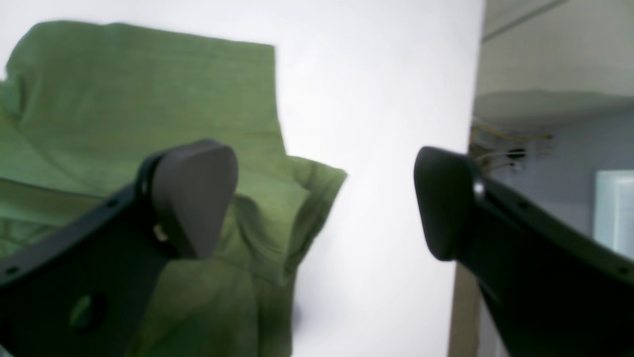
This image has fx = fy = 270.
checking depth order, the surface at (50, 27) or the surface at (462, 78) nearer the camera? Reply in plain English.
The closer one is the surface at (50, 27).
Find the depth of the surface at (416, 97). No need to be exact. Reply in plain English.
About 32cm from the camera.
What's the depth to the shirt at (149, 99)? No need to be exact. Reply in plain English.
It's roughly 20cm from the lens.
